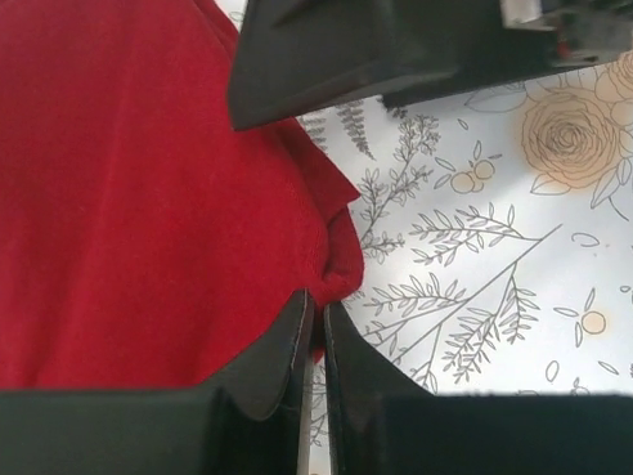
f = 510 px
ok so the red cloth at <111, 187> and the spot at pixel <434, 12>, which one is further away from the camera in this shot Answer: red cloth at <111, 187>
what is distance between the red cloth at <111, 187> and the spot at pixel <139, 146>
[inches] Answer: 0.8
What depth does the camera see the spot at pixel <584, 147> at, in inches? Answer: 8.2
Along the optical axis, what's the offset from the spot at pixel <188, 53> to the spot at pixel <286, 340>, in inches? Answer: -4.1
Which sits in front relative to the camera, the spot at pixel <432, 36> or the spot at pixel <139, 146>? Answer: spot at pixel <432, 36>
